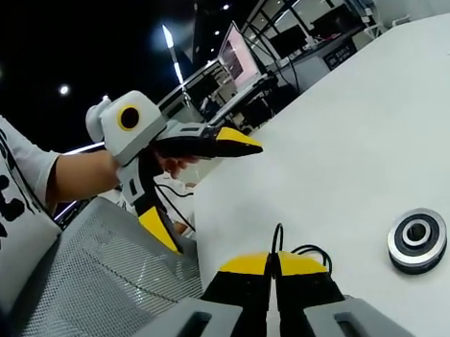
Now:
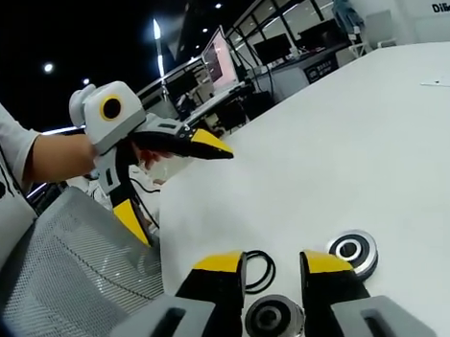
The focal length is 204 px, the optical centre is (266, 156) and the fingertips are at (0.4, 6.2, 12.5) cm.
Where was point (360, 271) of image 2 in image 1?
[430, 257]
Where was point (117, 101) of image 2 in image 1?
[134, 110]
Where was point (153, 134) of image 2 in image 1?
[176, 139]
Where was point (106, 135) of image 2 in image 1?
[126, 145]
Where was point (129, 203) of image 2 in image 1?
[154, 210]
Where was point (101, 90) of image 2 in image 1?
[117, 102]
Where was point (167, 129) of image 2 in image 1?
[190, 132]
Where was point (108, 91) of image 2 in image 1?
[124, 101]
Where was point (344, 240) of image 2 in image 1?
[411, 221]
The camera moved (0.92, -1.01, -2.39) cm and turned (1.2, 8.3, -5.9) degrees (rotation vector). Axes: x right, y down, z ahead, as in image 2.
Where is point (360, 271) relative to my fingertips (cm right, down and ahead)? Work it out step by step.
Match in image 1: (430, 257)
Lens distortion: too large to triangulate
Depth by eye ≈ 11.6 cm
Right of the camera ≈ 6.6 cm
Down from the camera ≈ 8.1 cm
Offset = (right, down, depth) - fingertips = (6.6, 8.1, 11.6) - (0.4, 6.2, 12.5) = (6.2, 1.9, -0.9) cm
Would closing now pinch that exact spot? no
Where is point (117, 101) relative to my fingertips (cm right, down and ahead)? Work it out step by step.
Match in image 1: (134, 110)
Lens distortion: too large to triangulate
Depth by eye ≈ 17.5 cm
Right of the camera ≈ -16.6 cm
Down from the camera ≈ -6.1 cm
Offset = (right, down, depth) - fingertips = (-16.6, -6.1, 17.5) - (0.4, 6.2, 12.5) = (-17.0, -12.3, 5.0) cm
Would closing now pinch that exact spot? no
